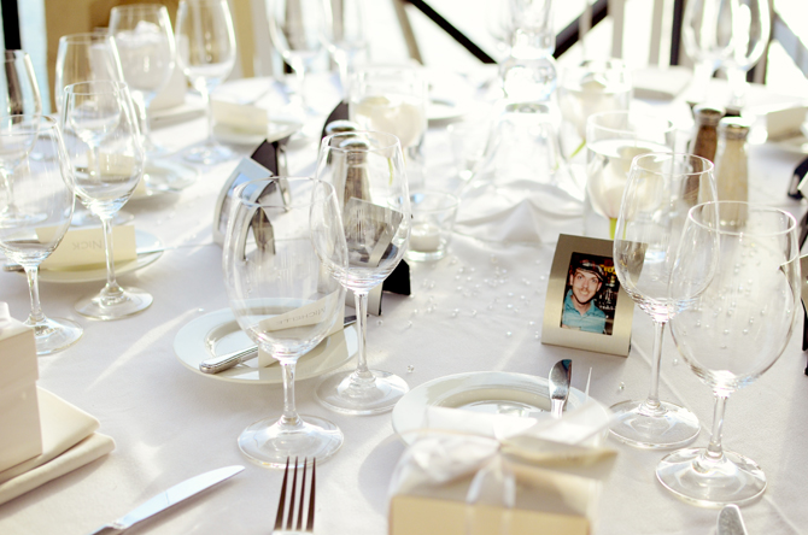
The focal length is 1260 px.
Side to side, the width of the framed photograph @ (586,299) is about 2.5 in.
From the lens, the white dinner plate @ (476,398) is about 35.0 in away.
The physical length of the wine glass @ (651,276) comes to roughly 8.0 in.
